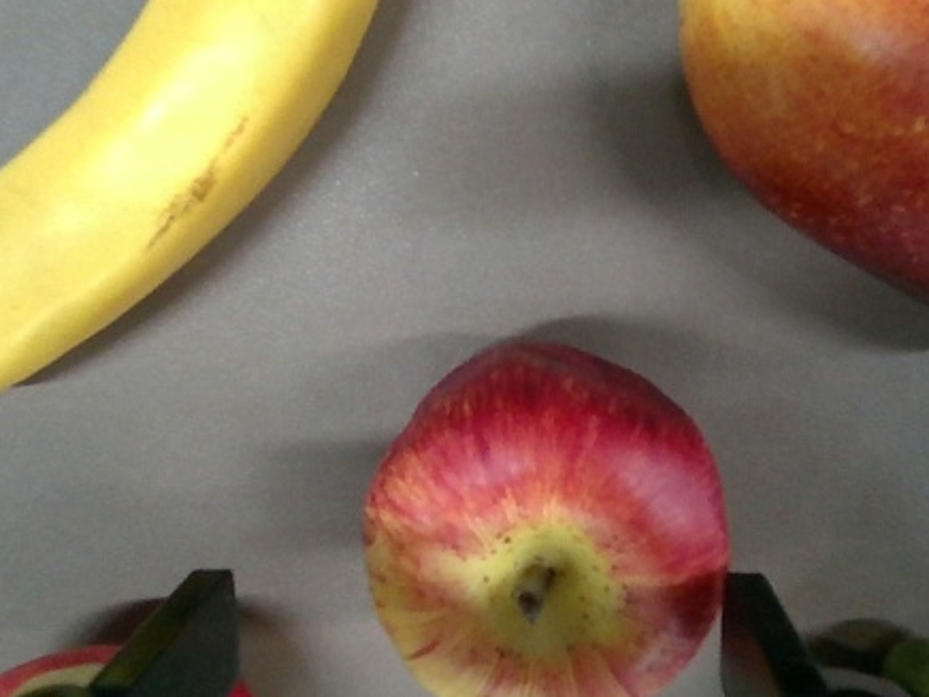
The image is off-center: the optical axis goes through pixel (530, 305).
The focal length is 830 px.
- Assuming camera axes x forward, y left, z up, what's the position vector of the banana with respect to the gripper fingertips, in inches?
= [-0.3, 2.3, 3.6]
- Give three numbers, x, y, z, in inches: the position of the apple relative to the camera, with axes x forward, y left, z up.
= [5.5, -0.1, -1.5]
